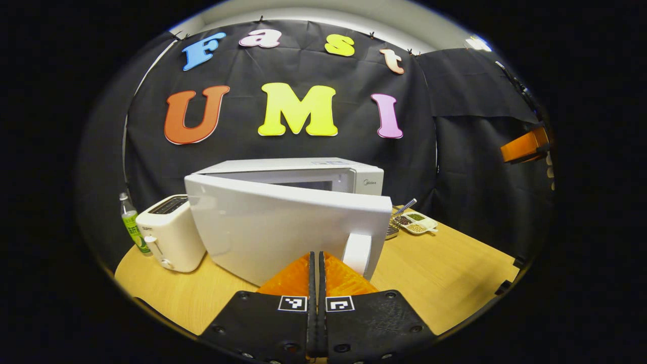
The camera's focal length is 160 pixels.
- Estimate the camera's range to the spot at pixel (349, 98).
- 0.661 m
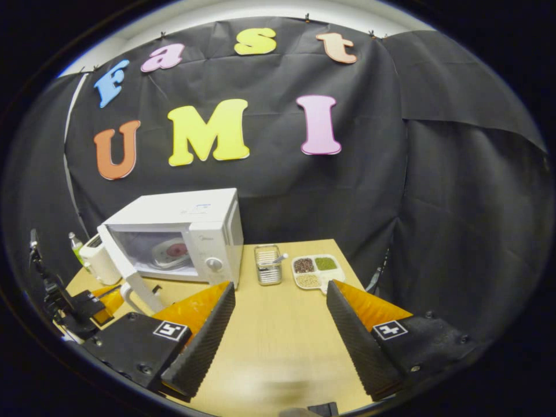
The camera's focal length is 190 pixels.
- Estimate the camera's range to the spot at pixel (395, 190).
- 0.779 m
